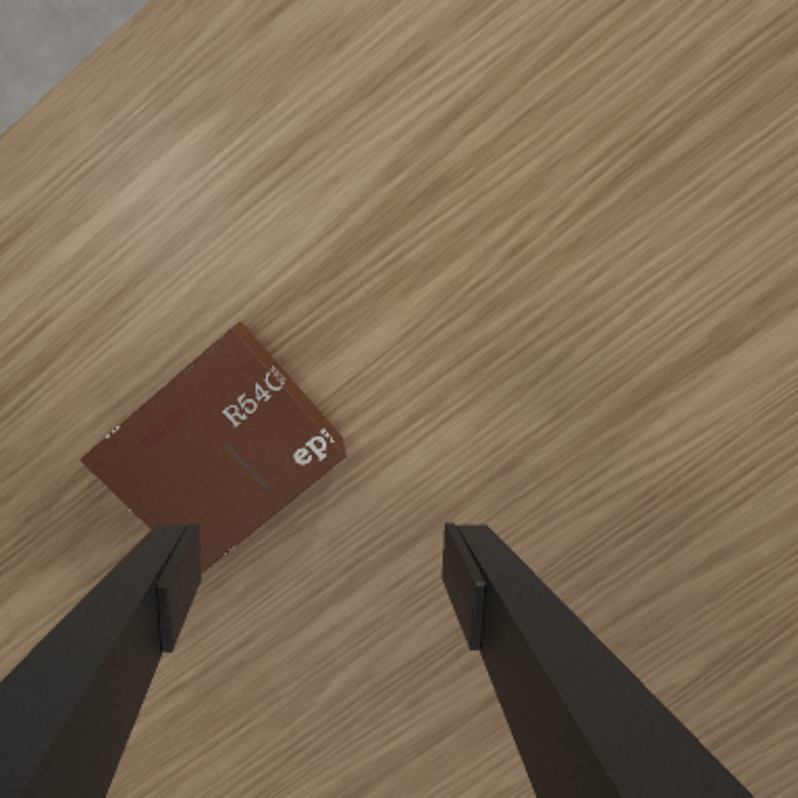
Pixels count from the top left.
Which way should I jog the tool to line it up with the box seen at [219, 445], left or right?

Left.

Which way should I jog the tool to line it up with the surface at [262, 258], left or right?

Left.

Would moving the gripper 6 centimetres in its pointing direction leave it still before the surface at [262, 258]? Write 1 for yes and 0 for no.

1

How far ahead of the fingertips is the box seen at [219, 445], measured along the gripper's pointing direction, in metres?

0.103 metres.

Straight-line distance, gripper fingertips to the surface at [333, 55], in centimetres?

19.5 centimetres.

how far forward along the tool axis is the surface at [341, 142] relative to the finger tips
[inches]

5.2 inches.

